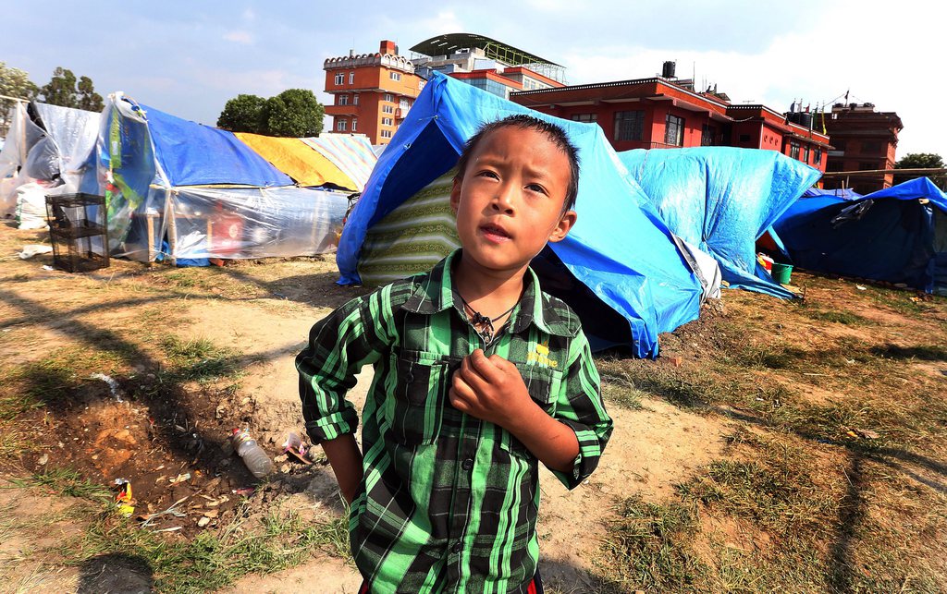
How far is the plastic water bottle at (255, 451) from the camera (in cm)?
301.8
